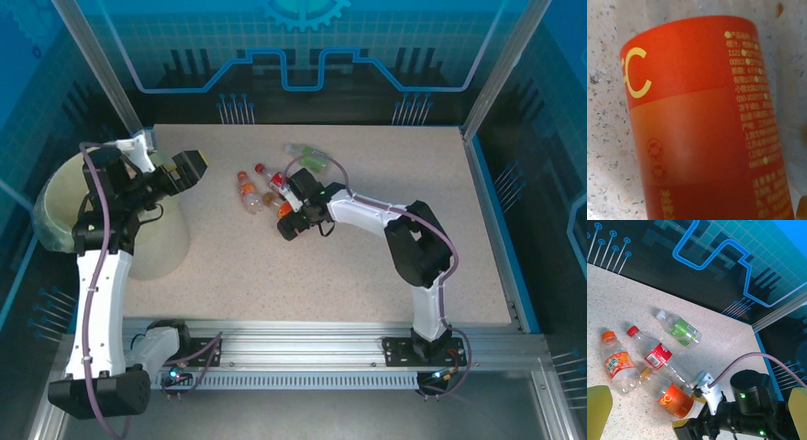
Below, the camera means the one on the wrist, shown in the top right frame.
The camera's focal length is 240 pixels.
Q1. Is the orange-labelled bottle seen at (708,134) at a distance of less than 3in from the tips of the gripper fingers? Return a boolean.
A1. true

